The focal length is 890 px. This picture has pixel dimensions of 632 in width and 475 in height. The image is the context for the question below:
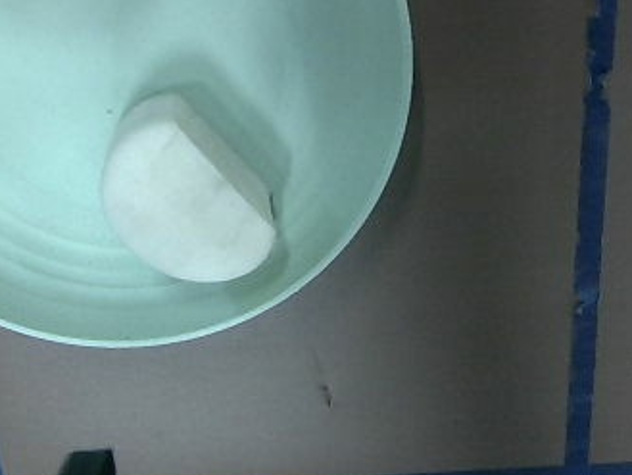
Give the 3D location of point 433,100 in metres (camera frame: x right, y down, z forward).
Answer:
(0.042, -0.049, 0.316)

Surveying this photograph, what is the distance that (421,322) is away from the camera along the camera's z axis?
0.35 metres

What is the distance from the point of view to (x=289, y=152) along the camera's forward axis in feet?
1.04

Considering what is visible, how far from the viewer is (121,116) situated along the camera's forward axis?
0.31m

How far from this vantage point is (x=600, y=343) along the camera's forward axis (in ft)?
1.18

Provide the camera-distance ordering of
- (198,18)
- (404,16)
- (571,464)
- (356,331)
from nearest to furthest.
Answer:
(404,16) → (198,18) → (356,331) → (571,464)

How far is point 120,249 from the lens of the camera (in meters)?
0.33

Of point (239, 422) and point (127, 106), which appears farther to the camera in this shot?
point (239, 422)

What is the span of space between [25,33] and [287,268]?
0.12 m

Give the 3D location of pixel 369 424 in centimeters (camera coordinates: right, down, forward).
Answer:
(2.2, 7.5, 36.9)

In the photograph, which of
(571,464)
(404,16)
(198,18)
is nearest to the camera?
(404,16)

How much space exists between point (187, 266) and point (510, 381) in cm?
14.6

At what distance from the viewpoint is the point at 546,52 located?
310mm

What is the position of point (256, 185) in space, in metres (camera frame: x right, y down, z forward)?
(-0.021, -0.018, 0.307)

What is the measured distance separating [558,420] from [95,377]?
0.19m

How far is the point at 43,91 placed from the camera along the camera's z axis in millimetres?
306

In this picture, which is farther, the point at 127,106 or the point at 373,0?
the point at 127,106

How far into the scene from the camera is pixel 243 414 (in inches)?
14.39

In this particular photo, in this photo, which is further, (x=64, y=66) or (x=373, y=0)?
(x=64, y=66)

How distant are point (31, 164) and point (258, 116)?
83mm

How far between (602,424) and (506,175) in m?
0.12

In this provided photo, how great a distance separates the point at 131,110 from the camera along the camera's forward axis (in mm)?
295

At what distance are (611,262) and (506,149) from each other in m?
0.06
